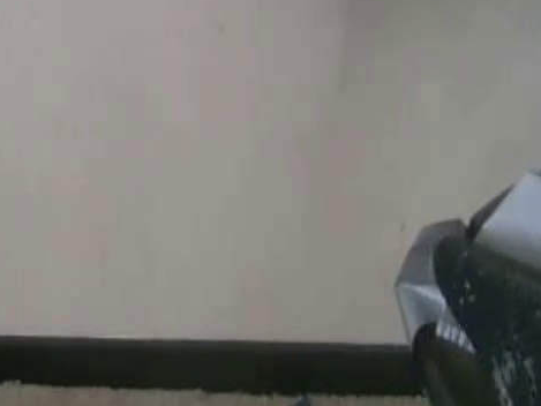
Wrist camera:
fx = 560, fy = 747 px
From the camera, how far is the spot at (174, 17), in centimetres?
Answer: The spot at (174, 17) sits about 50 centimetres away.
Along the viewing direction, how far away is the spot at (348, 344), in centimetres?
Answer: 67 centimetres or so.
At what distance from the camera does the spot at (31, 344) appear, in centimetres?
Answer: 62 centimetres from the camera.
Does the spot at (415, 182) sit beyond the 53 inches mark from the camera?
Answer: no
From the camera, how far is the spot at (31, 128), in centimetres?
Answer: The spot at (31, 128) sits about 52 centimetres away.
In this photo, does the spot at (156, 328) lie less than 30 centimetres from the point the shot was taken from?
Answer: no
